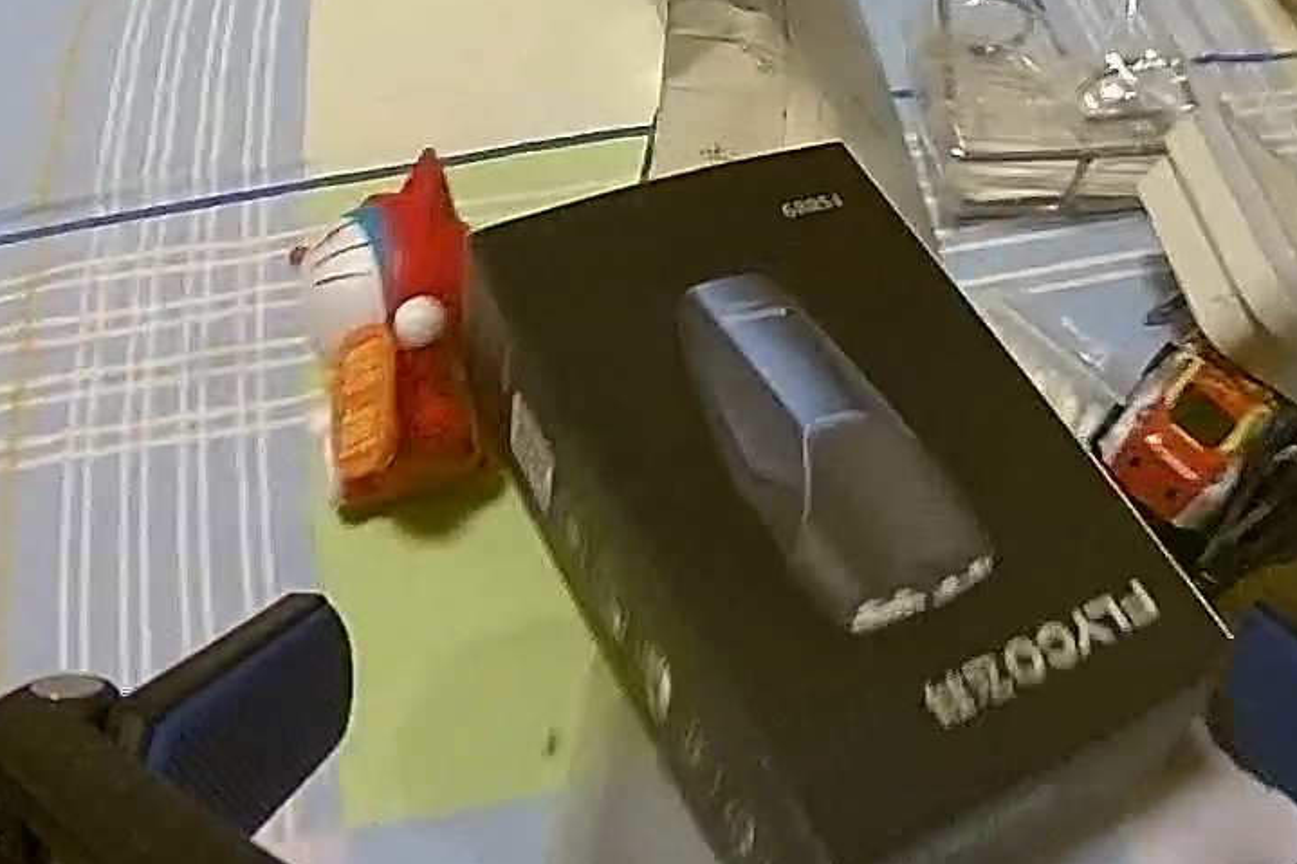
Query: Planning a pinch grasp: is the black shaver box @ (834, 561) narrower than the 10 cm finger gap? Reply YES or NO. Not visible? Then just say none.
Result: YES
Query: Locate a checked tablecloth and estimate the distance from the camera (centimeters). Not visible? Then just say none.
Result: (112, 257), 32 cm
